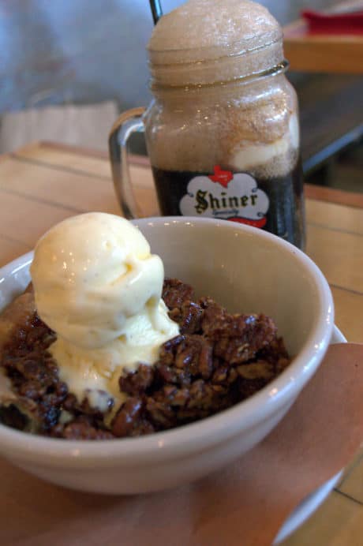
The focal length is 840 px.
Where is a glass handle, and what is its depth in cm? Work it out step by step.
Position in the image: (122, 160)
Opposite edges: (125, 217), (126, 110)
Size in pixels = √((126 − 125)² + (217 − 110)²) = 107 px
Actual size ≈ 6.4 cm
Depth = focal length × actual size / size in pixels = 840 × 6.4 / 107 = 50.2 cm
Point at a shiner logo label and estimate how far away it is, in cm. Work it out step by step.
Position in the image: (226, 198)
Opposite edges: (187, 192), (268, 204)
Size in pixels = √((268 − 187)² + (204 − 192)²) = 82 px
Actual size ≈ 4.2 cm
Depth = focal length × actual size / size in pixels = 840 × 4.2 / 82 = 43.0 cm
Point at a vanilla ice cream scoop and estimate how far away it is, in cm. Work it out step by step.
Position in the image: (100, 301)
Opposite edges: (87, 214), (113, 397)
Size in pixels = √((113 − 87)² + (397 − 214)²) = 185 px
Actual size ≈ 7.7 cm
Depth = focal length × actual size / size in pixels = 840 × 7.7 / 185 = 35.0 cm
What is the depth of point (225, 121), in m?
0.42
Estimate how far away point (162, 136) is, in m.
0.44
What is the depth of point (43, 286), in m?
0.35
